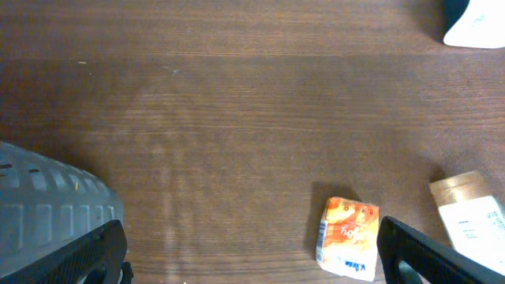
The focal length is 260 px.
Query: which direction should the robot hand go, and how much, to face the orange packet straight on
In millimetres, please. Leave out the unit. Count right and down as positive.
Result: [97, 146]
